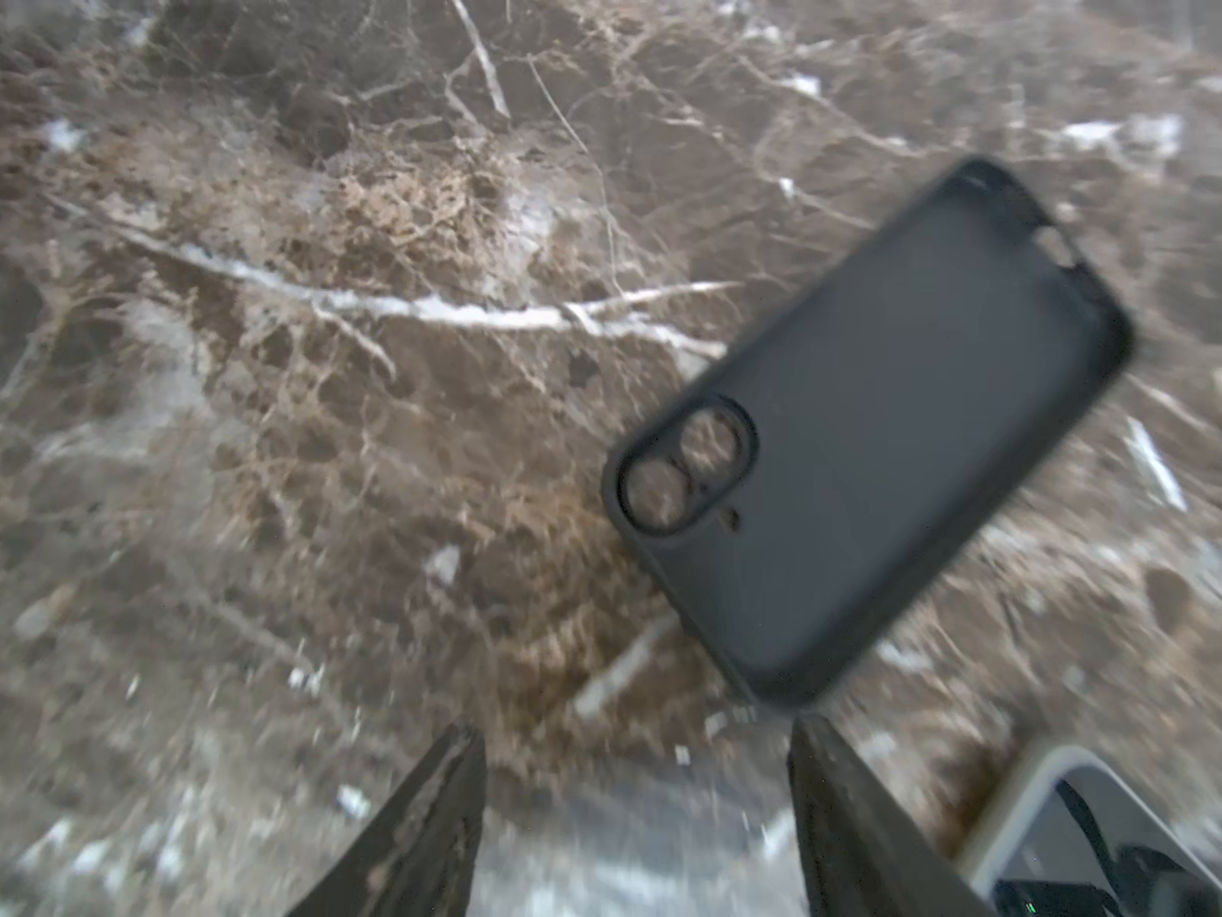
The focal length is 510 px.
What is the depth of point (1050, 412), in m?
0.144
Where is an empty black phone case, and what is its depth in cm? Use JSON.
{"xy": [862, 444], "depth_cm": 13.6}
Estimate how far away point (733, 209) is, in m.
0.145
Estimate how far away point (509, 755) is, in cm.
11.6
